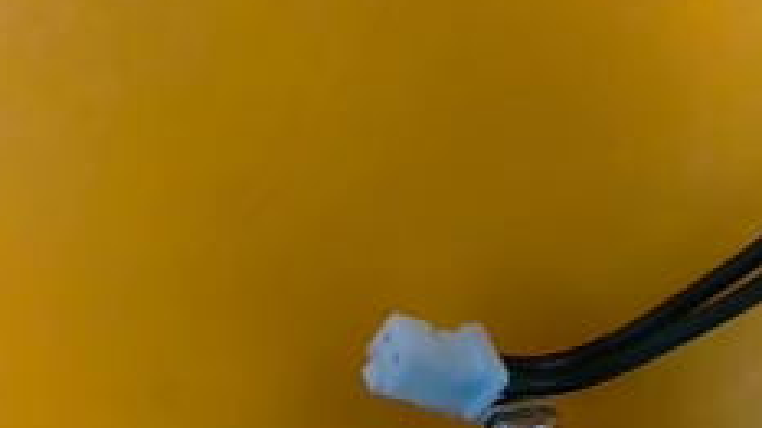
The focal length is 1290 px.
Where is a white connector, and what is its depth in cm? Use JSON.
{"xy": [433, 364], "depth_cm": 9.6}
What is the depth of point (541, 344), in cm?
9.9
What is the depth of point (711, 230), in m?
0.097
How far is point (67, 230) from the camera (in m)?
0.093
